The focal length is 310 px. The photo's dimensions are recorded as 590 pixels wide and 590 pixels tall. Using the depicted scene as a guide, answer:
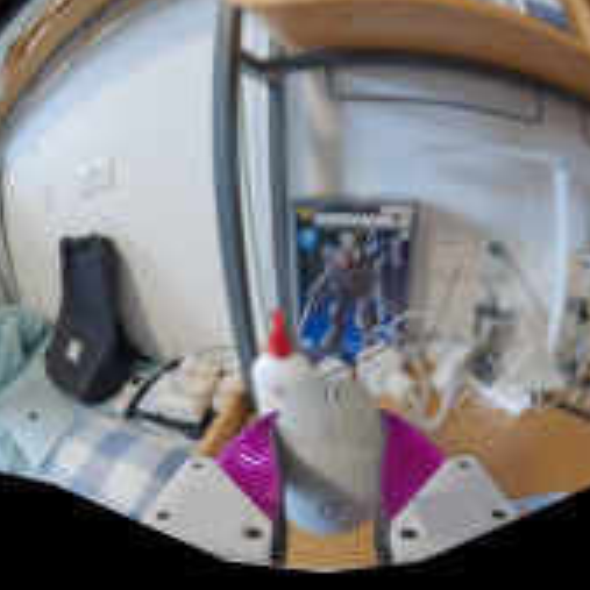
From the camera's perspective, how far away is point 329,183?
0.509 m

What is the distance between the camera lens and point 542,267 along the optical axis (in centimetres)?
44.0

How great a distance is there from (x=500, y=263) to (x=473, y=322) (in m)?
0.133

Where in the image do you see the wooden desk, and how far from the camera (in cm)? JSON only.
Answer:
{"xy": [556, 448], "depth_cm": 28.5}

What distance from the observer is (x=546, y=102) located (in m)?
0.310

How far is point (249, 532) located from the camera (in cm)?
6.3

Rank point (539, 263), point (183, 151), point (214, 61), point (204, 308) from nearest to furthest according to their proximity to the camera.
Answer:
point (214, 61) → point (539, 263) → point (183, 151) → point (204, 308)

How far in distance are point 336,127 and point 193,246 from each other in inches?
15.47

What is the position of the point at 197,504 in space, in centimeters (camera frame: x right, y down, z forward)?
(-3.1, 6.2, 7.1)

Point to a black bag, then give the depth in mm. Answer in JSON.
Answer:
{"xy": [85, 315], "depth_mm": 768}

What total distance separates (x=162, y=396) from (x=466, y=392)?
582 mm

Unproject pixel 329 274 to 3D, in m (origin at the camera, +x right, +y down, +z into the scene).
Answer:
(0.056, -0.034, 0.492)

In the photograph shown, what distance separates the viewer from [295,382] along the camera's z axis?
35.3 cm

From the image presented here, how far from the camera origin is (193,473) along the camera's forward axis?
8.9cm

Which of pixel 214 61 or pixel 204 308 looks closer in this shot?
pixel 214 61

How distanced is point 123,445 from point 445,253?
673 millimetres

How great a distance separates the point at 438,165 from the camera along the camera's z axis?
17.41 inches

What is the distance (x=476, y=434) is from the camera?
14.43 inches

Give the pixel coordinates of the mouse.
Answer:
(329, 431)
